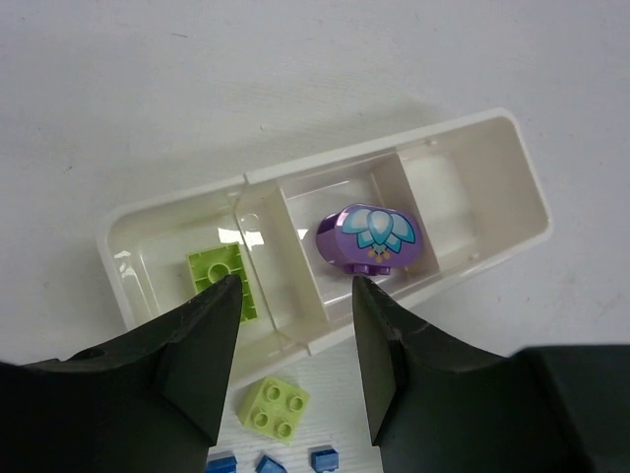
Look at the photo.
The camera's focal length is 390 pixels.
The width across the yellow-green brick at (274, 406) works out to three centimetres.
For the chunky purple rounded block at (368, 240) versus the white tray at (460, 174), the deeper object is the white tray.
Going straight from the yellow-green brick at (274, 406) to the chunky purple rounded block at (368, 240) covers eleven centimetres.
